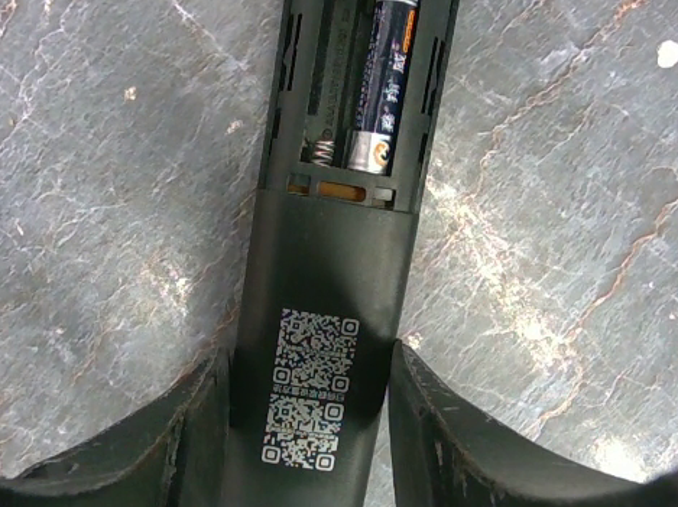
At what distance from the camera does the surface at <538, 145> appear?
About 0.150 meters from the camera.
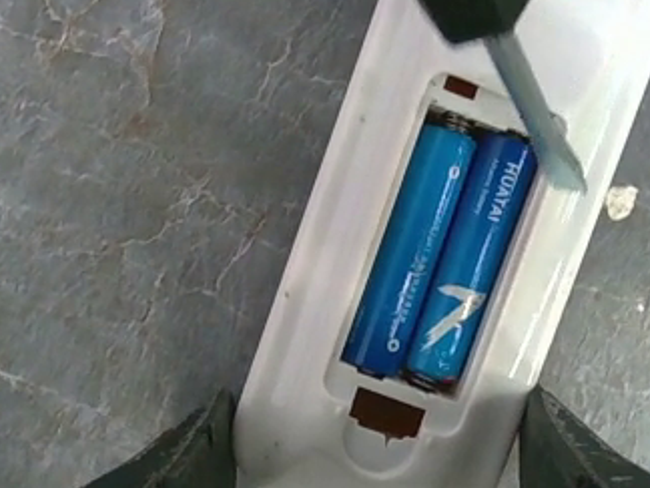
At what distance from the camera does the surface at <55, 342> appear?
About 0.152 meters from the camera.
